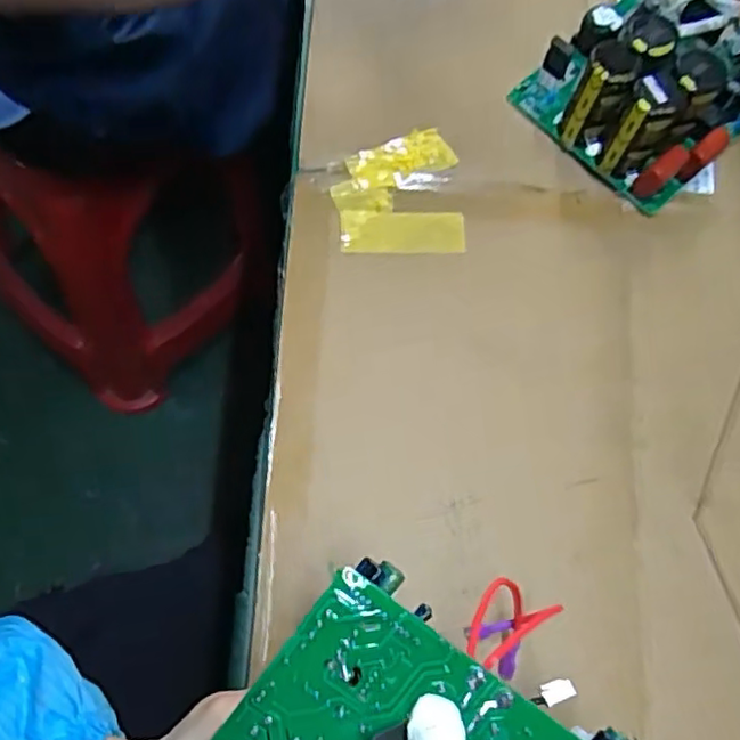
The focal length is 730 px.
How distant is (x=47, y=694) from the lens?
0.964 feet

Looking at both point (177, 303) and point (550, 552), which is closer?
point (550, 552)

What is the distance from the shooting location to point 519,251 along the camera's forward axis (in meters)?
0.475

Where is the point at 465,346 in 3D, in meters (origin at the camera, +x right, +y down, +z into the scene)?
(0.054, -0.010, 0.446)

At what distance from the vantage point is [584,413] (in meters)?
0.432

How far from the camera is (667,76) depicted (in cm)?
48.5

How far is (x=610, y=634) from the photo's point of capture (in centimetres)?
37.6

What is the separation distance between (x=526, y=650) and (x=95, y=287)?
81.0cm

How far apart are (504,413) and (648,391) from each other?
0.083 metres

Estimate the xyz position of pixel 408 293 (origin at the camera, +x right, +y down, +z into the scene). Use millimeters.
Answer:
(21, -41, 459)

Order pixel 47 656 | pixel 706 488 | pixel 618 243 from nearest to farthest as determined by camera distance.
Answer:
pixel 47 656, pixel 706 488, pixel 618 243

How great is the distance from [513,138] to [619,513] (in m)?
0.255

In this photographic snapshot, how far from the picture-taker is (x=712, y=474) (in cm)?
42.7

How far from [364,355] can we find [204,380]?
2.446 feet

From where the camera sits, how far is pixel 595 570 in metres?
0.391

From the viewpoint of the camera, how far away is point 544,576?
1.259 ft

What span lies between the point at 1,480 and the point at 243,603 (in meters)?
0.948

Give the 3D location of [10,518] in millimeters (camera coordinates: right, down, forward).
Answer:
(-599, 245, 1145)

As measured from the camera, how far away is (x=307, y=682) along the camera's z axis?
0.249 meters

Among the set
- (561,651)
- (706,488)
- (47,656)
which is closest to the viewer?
(47,656)

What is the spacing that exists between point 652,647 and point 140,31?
58.3cm

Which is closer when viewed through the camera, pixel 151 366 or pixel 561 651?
pixel 561 651

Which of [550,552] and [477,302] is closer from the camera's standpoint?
[550,552]
